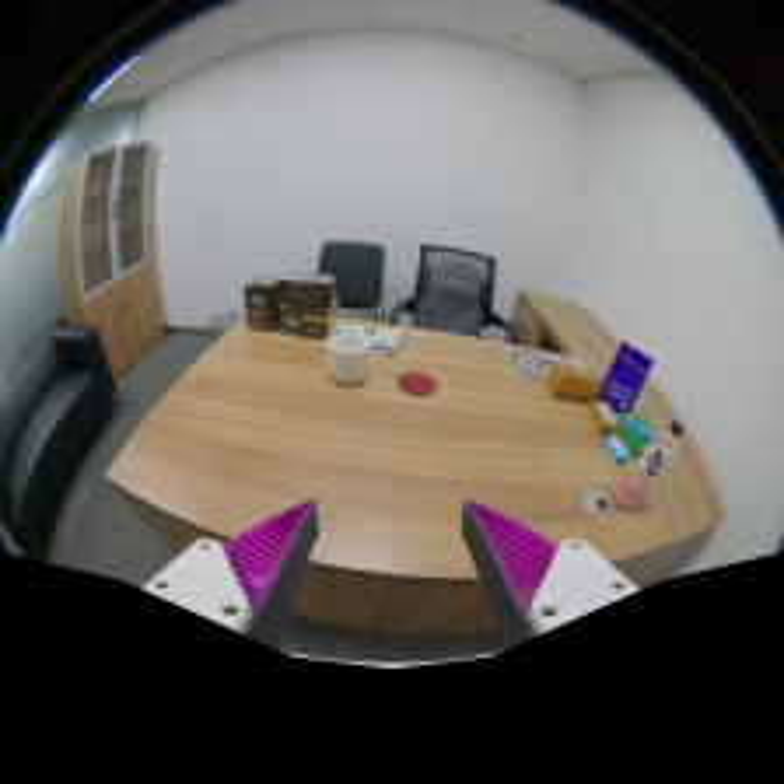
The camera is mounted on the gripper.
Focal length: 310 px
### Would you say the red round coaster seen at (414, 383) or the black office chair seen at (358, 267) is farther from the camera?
The black office chair.

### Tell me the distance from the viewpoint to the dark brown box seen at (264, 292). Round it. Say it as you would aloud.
Seventy-six centimetres.

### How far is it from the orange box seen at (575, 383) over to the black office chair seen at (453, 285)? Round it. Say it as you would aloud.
Ninety-one centimetres.

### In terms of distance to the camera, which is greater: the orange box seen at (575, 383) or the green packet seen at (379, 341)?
The green packet.

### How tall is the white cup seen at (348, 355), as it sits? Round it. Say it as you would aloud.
Nine centimetres.

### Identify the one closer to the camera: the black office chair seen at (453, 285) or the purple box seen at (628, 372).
The purple box.

